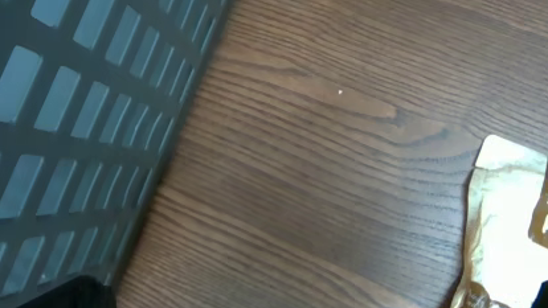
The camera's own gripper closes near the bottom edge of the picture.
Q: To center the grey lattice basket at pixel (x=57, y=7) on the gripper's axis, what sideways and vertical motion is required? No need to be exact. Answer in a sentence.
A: Pointing the fingers straight at the grey lattice basket at pixel (x=57, y=7) calls for a shift of 9 centimeters left and 5 centimeters up.
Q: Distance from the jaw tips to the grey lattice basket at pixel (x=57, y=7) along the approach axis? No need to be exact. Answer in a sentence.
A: Looking down the gripper's axis, the fingertips are behind the grey lattice basket at pixel (x=57, y=7) by 9 centimeters.
